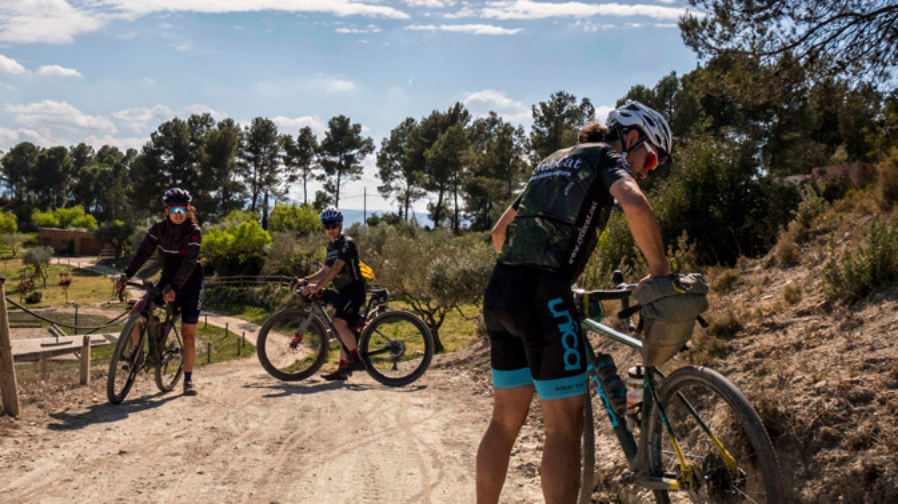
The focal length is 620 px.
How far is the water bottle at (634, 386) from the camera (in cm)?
304.1
